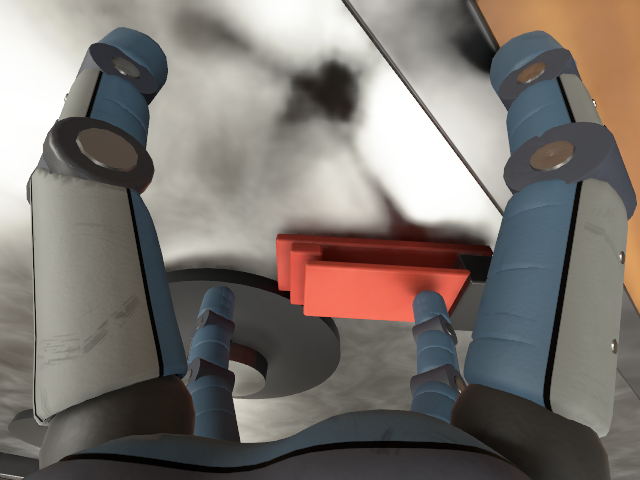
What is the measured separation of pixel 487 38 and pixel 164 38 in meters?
0.12

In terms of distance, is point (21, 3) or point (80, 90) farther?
point (21, 3)

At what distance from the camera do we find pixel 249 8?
0.12m

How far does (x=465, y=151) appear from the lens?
125mm

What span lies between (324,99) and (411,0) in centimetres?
5.5

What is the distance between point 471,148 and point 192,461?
13.4 centimetres

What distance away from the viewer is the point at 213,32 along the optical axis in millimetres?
125

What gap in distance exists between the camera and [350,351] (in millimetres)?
290

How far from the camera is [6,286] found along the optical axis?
23.7 cm

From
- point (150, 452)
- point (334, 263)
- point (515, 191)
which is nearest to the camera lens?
point (150, 452)

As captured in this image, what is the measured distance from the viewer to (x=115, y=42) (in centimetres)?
8.2

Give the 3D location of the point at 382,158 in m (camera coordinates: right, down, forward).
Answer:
(0.033, -0.043, 0.160)

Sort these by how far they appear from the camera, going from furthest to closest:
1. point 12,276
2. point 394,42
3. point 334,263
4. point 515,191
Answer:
1. point 12,276
2. point 334,263
3. point 394,42
4. point 515,191

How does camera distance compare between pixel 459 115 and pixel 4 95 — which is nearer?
pixel 459 115

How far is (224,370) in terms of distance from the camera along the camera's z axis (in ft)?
0.43

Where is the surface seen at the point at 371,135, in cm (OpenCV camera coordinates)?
(2.6, -5.3, 15.2)

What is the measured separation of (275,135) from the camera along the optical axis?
153mm

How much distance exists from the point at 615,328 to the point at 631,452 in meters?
0.69

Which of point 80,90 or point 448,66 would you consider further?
point 448,66

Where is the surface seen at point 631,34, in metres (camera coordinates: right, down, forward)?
(0.169, -0.112, 0.163)

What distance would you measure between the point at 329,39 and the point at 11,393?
53.5 centimetres

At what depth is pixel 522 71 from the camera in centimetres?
8.0

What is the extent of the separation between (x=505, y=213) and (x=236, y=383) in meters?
0.25
